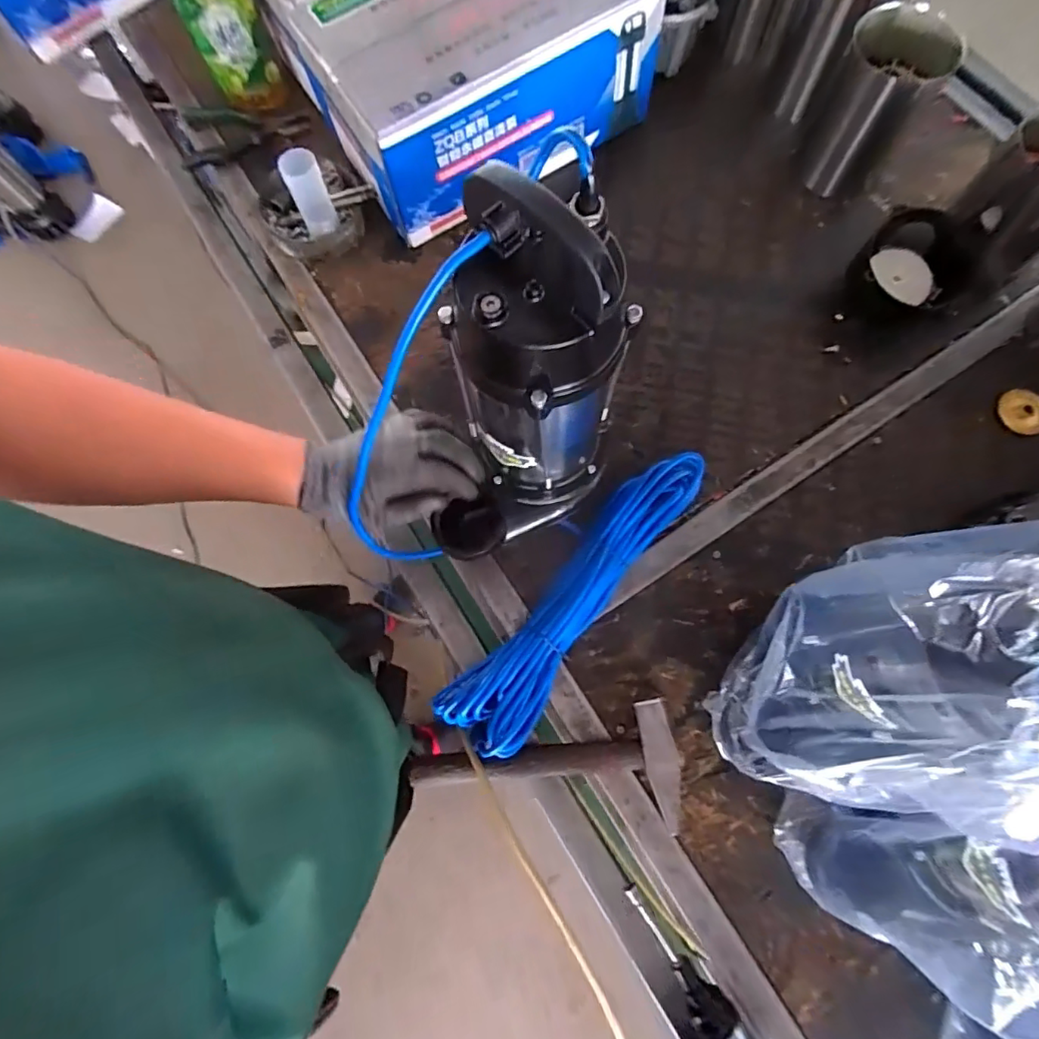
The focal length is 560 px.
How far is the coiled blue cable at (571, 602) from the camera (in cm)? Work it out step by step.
Opposite edges: (704, 460), (462, 730)
Physical size ≈ 39.8 cm
Size in the image = sqrt((704 - 462)^2 + (730 - 460)^2) = 363 px
Distance = focal length * physical size / size in the image = 560 * 39.8 / 363 = 61.4 cm
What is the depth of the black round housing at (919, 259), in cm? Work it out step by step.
Opposite edges: (849, 265), (973, 265)
Physical size ≈ 15.5 cm
Size in the image = 973 - 849 = 124 px
Distance = focal length * physical size / size in the image = 560 * 15.5 / 124 = 70.0 cm
